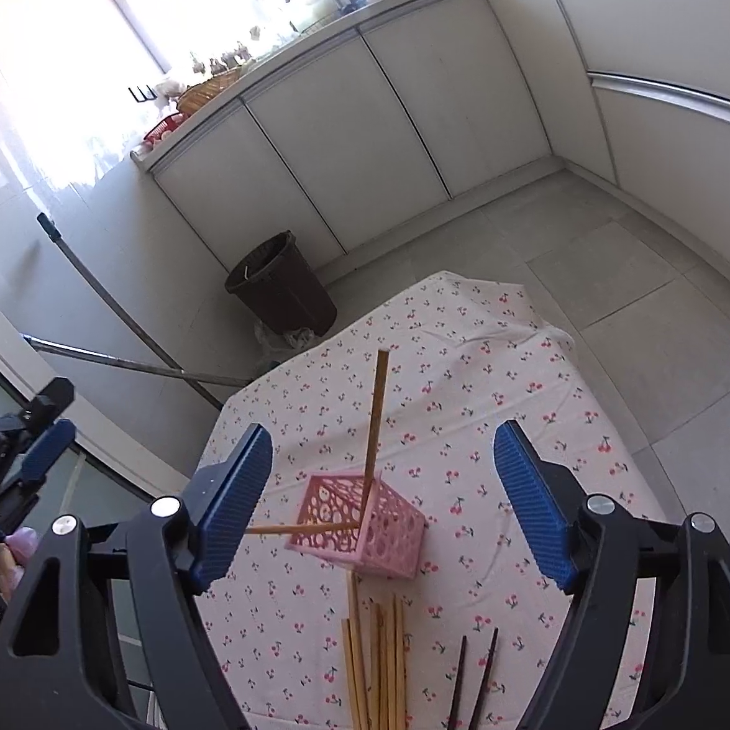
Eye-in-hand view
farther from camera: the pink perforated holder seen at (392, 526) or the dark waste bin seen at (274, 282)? dark waste bin
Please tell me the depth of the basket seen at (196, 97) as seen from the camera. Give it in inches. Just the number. 38.6
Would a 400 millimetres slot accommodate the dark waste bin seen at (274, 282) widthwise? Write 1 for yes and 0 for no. 1
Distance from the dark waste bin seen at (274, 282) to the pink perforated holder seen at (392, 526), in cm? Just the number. 85.2
